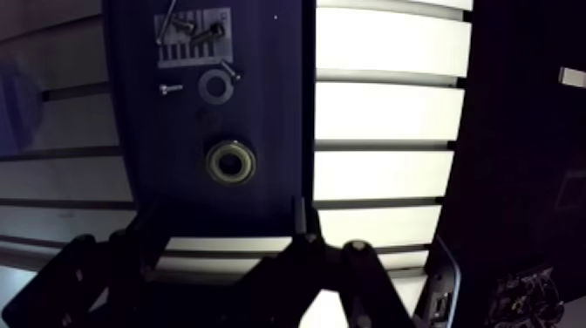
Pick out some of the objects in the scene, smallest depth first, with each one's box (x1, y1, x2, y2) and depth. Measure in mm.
1. silver screw: [171, 17, 196, 36]; 183 mm
2. dark metal bolt: [191, 23, 225, 45]; 184 mm
3. silver screw: [220, 59, 242, 82]; 196 mm
4. silver screw: [160, 85, 183, 96]; 198 mm
5. metal washer: [199, 69, 234, 105]; 200 mm
6. blue tray: [104, 0, 315, 236]; 218 mm

